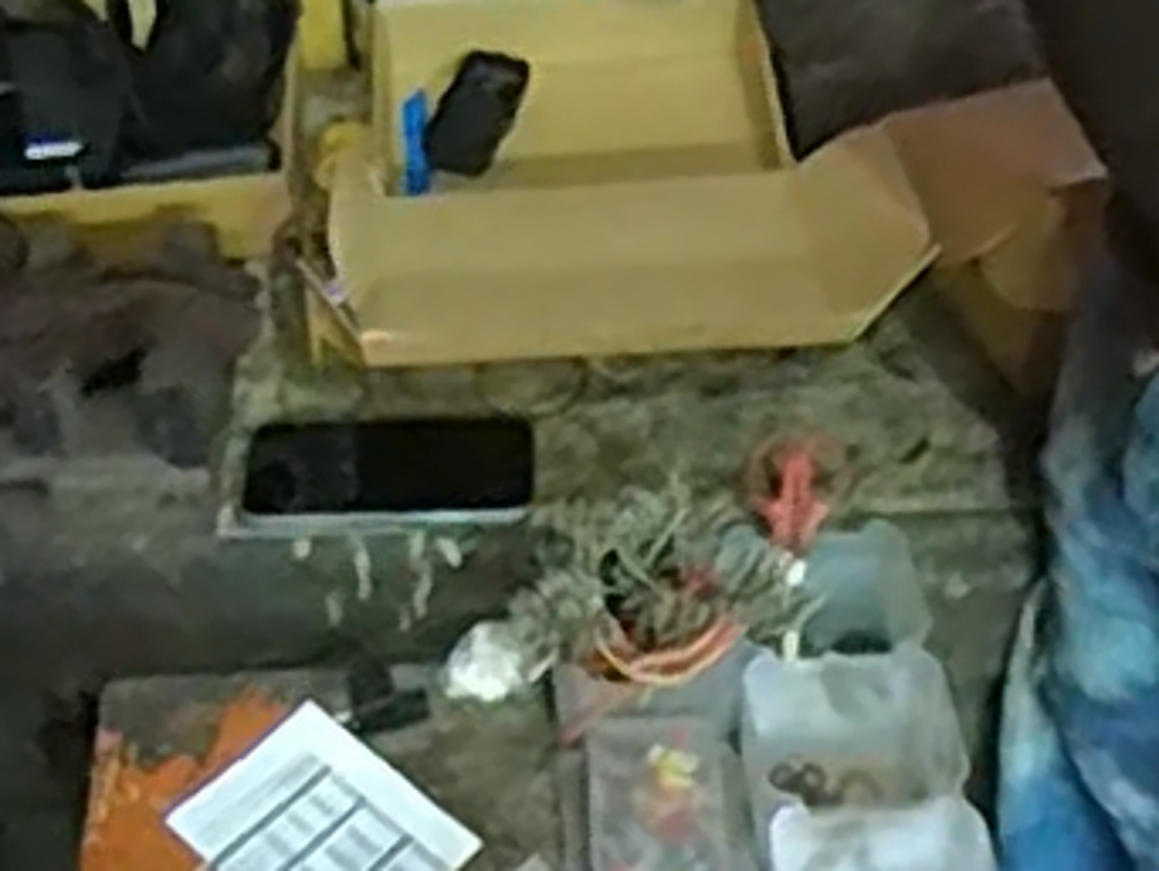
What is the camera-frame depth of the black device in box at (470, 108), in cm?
137.3
